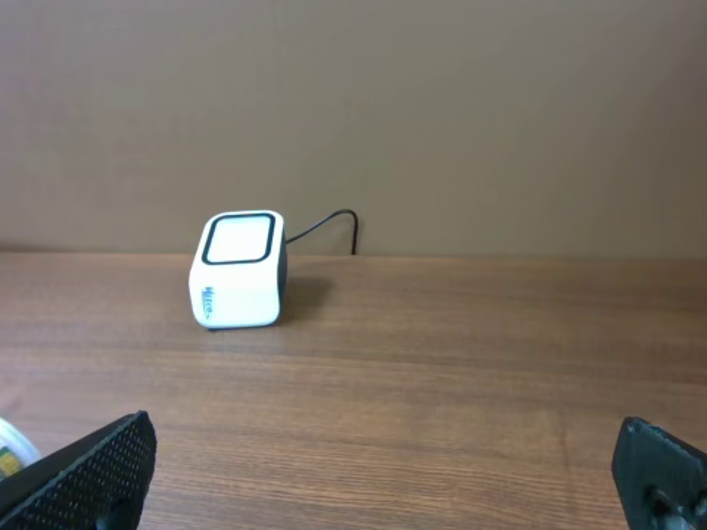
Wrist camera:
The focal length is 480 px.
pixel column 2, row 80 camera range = 63.9 centimeters
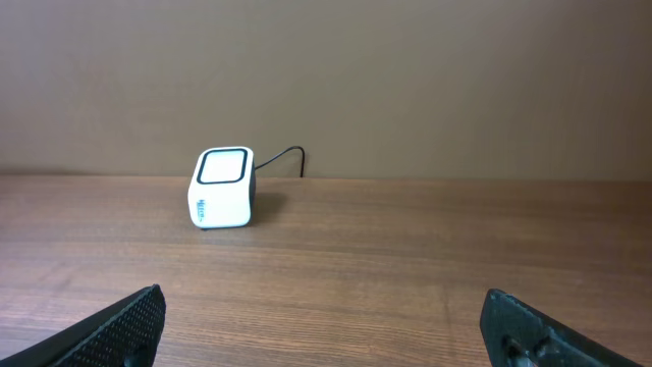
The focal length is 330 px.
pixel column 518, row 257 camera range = 40.3 centimeters
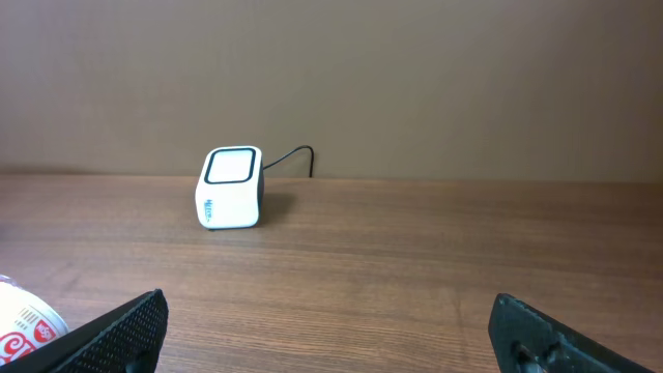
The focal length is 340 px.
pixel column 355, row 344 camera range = 30.3 centimeters
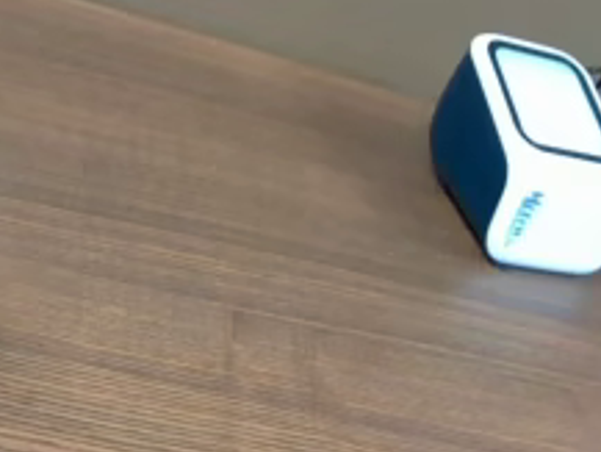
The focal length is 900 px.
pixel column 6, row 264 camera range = 36.1 centimeters
